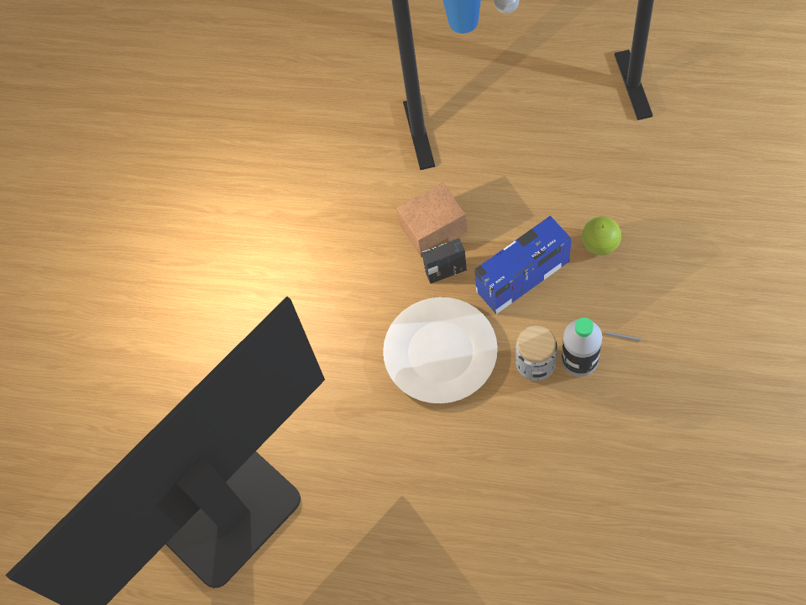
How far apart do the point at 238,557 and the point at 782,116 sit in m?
1.313

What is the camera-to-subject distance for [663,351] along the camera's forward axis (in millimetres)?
2074

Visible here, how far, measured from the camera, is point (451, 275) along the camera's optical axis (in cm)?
216.8

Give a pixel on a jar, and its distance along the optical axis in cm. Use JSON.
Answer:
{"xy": [536, 353], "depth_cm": 198.9}

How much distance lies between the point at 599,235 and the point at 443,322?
1.055ft

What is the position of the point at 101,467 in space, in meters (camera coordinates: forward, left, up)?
(2.079, 0.538, -0.294)

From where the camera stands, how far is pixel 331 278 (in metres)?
2.193

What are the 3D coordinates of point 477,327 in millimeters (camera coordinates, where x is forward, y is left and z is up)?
(2113, -135, -45)

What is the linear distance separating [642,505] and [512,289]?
437 mm

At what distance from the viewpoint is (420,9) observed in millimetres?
2433

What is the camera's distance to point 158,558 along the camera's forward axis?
200.2 centimetres

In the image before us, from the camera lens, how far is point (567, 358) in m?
2.024

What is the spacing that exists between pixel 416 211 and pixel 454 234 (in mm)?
89

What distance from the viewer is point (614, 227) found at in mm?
2117

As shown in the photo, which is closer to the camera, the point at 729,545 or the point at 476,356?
the point at 729,545

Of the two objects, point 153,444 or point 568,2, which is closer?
point 153,444

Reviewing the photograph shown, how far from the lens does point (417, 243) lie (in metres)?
2.152

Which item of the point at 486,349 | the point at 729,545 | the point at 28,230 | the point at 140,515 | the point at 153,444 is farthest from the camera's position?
the point at 28,230
